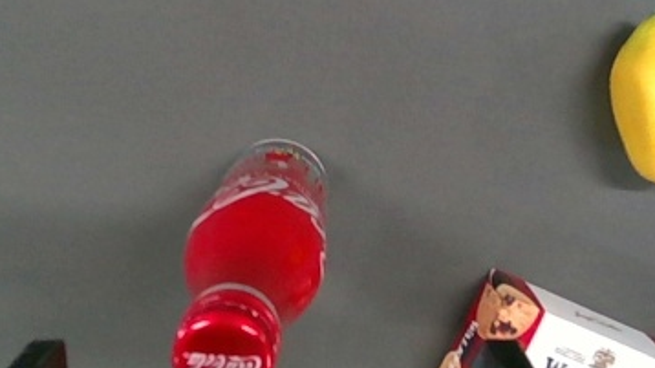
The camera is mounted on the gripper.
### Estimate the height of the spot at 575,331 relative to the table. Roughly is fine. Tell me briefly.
Relative to the table, the height of the spot at 575,331 is 4cm.

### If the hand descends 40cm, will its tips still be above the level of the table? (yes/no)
No.

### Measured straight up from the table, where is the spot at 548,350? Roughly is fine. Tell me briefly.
Measured up from the table, the spot at 548,350 is at 4cm.

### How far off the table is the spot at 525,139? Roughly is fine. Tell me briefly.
The spot at 525,139 is 0cm above the table.

